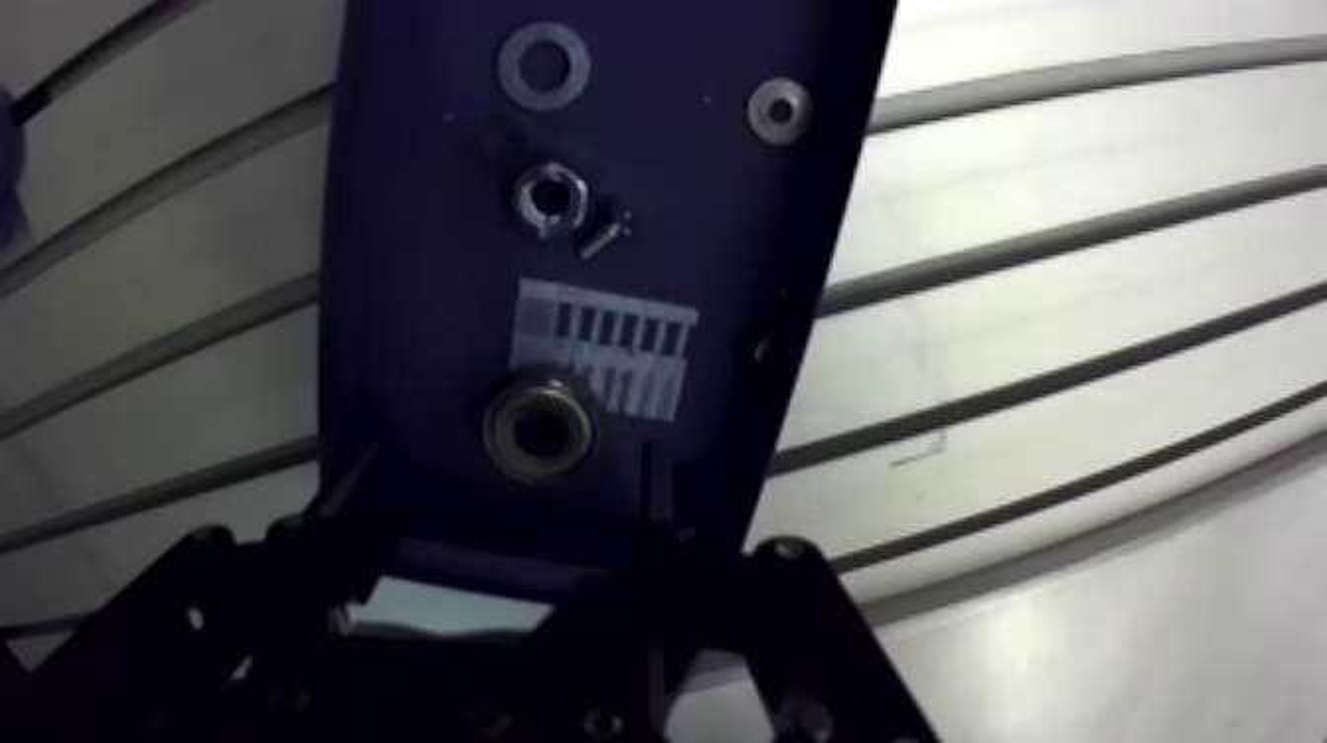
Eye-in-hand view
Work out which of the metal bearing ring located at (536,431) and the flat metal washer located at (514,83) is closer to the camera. The flat metal washer.
